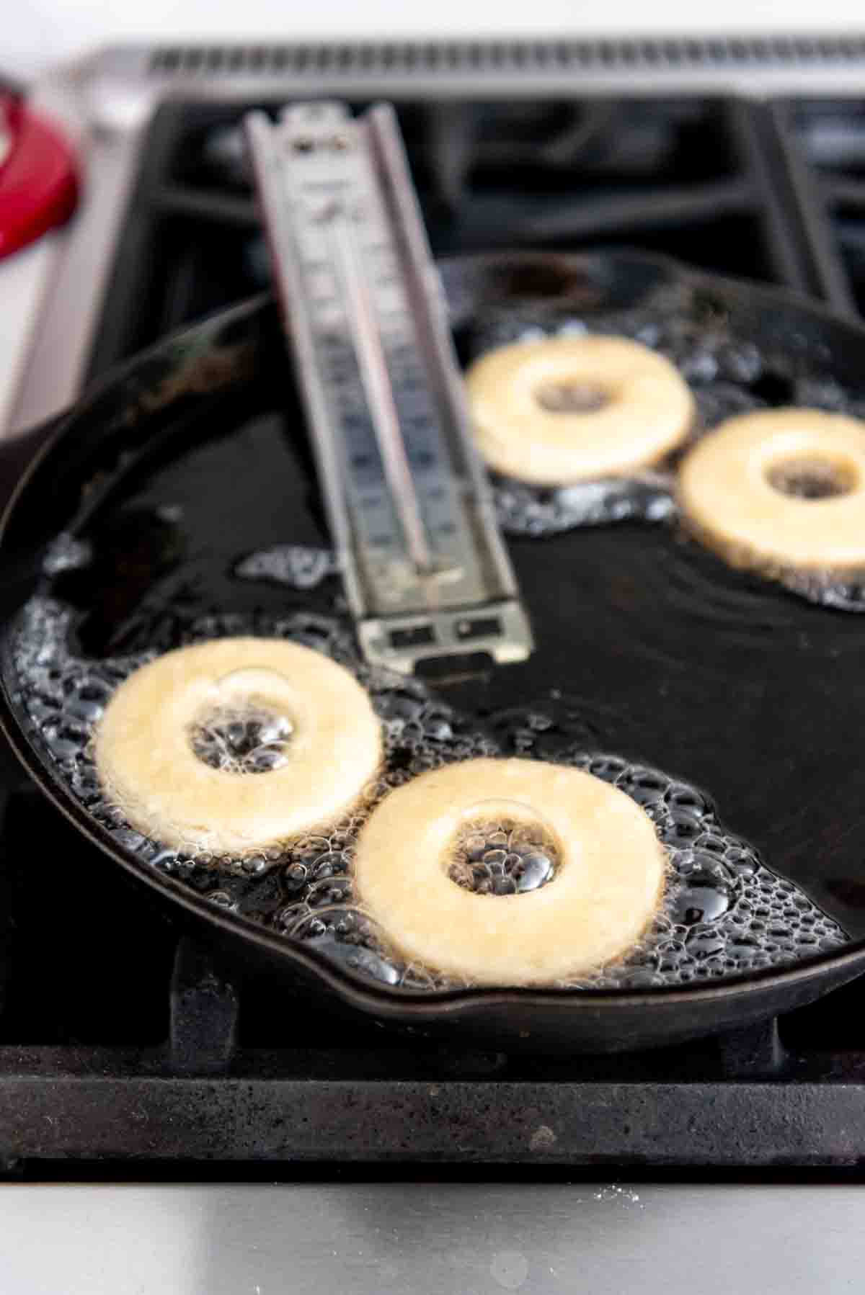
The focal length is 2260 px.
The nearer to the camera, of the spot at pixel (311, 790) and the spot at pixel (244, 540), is the spot at pixel (311, 790).
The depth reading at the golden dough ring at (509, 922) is 57 centimeters.
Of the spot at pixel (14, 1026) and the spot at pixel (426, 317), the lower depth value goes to the spot at pixel (14, 1026).
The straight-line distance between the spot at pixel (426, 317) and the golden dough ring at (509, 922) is 25 centimeters.
